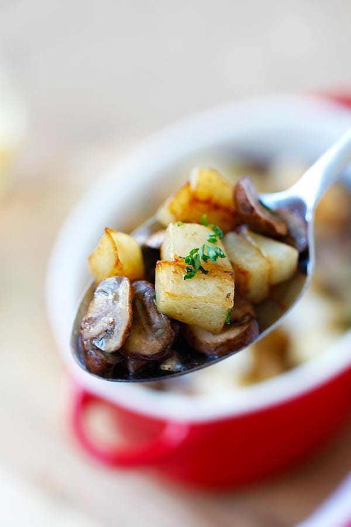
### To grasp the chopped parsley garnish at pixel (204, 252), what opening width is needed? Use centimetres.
roughly 0.8 centimeters

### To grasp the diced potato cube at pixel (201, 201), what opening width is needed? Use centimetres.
roughly 2.3 centimeters

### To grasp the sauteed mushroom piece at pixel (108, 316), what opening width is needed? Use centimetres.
roughly 1.2 centimeters

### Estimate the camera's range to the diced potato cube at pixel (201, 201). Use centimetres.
roughly 28.9 centimeters

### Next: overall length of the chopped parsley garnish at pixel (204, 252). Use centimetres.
roughly 1.7 centimeters

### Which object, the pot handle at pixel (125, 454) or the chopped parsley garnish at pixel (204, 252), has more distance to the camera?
the pot handle

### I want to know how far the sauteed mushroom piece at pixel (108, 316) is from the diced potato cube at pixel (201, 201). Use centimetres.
roughly 5.1 centimeters

